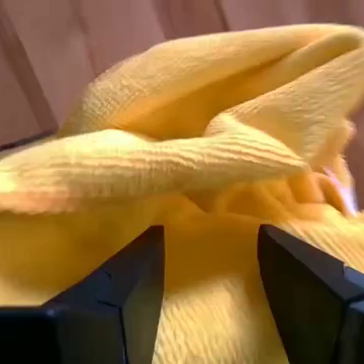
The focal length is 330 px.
The yellow towel seen at (189,151) is located 3.3 cm from the end effector's fingertips.
